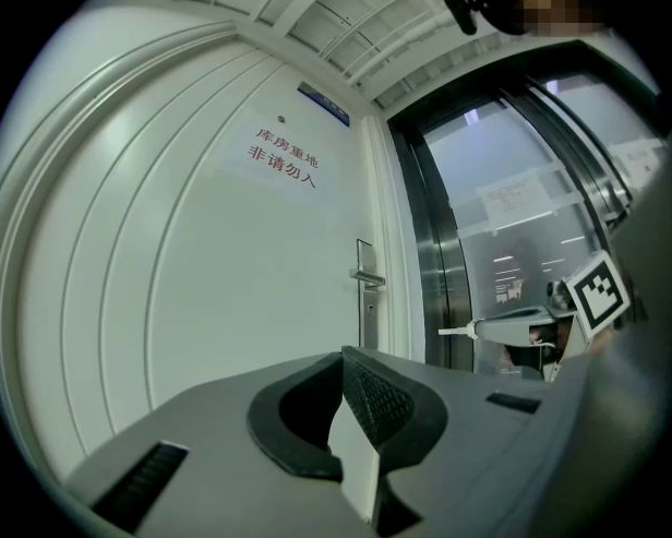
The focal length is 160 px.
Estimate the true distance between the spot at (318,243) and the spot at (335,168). 29.7 cm
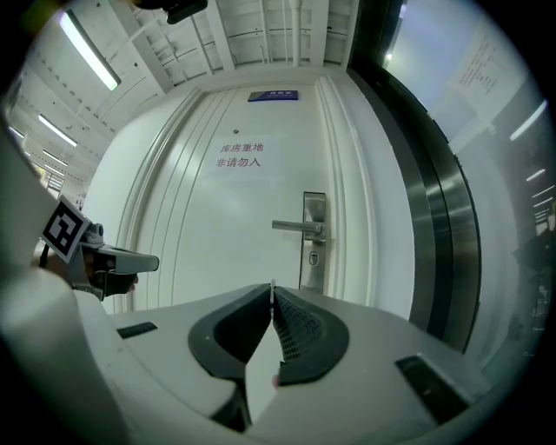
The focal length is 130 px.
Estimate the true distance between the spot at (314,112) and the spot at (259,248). 69.0 cm
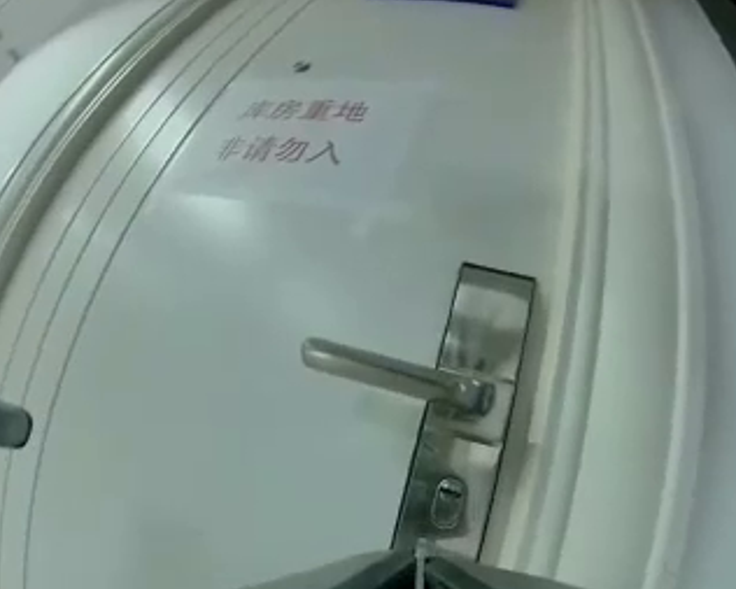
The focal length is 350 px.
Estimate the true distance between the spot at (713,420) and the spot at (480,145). 36.8 cm
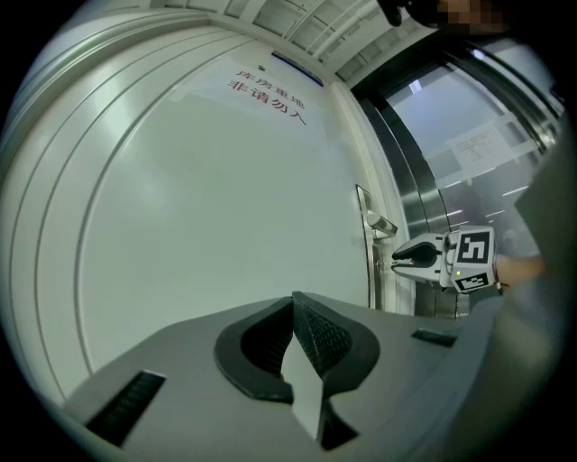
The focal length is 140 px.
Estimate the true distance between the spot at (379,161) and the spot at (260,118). 41.7 cm
